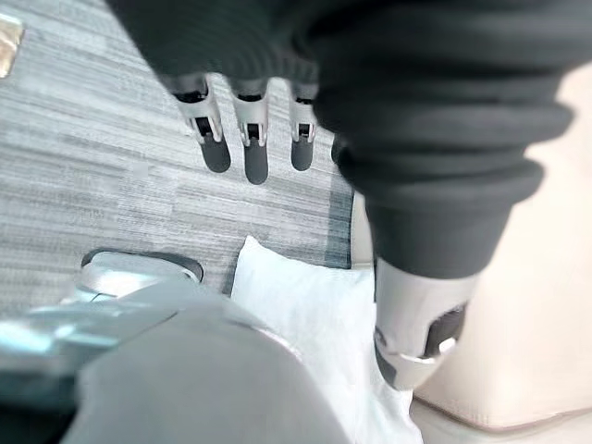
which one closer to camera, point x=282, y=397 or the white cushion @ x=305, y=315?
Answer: point x=282, y=397
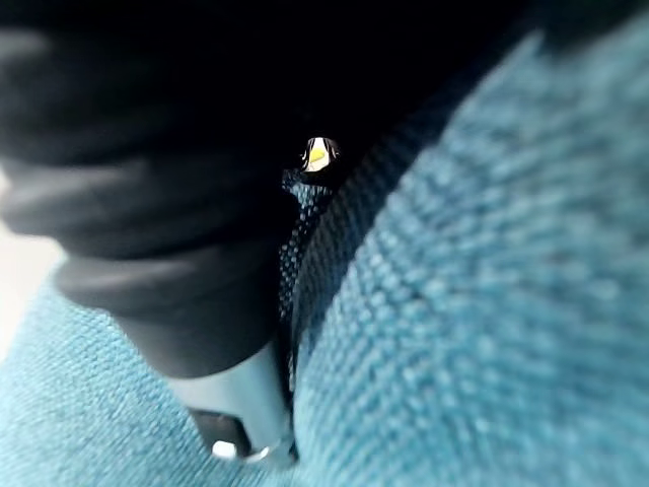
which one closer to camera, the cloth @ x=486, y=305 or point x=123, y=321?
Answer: the cloth @ x=486, y=305
